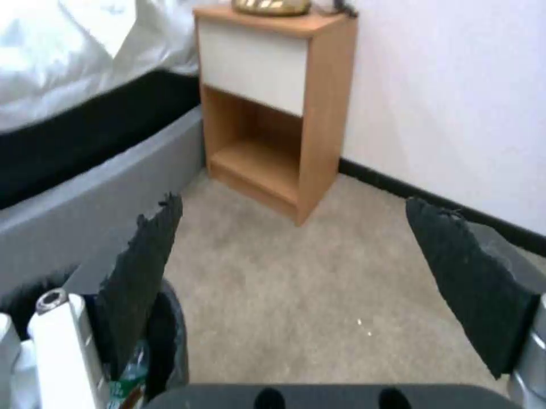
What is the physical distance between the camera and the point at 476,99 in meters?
0.78

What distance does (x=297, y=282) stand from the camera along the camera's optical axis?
29.10 inches

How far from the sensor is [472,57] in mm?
753

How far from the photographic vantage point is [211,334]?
62.9cm

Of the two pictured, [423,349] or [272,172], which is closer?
[423,349]

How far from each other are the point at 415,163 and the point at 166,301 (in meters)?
0.86

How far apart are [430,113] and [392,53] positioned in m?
0.18

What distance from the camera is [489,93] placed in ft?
2.49

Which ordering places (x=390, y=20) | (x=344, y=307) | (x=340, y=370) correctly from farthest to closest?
(x=390, y=20) → (x=344, y=307) → (x=340, y=370)

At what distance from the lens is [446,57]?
78.5 cm

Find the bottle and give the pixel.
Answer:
(128, 385)

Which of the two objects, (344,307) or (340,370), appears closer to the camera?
(340,370)

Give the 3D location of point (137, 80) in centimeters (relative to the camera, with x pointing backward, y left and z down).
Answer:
(-76.2, 37.6, -26.1)

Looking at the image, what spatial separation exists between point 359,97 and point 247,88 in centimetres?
41.1

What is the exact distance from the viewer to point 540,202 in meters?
0.78

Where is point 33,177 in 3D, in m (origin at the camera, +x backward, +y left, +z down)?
(-0.609, 0.534, -0.048)

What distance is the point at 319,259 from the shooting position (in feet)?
2.61

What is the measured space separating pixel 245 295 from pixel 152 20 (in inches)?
22.04
